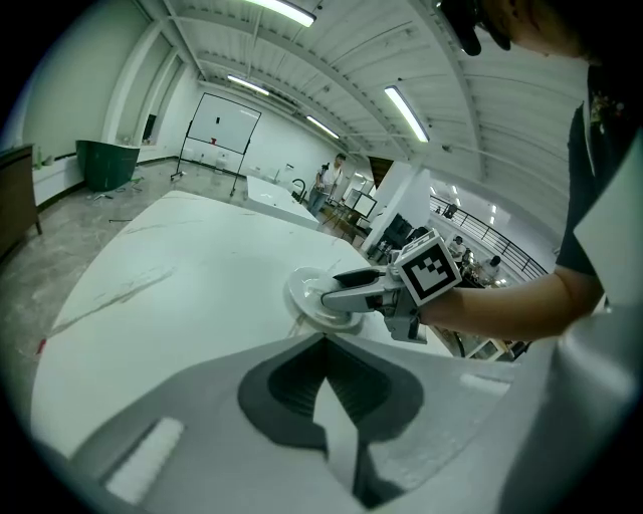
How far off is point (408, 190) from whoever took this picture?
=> Approximately 326.8 centimeters.
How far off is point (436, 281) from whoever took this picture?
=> Approximately 16.2 centimeters.
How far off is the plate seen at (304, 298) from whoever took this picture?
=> Approximately 24.8 centimeters.
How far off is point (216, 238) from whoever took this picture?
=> Approximately 26.5 centimeters.
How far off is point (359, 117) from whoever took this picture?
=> Approximately 296.8 centimeters.
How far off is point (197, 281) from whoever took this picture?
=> Approximately 17.2 centimeters.
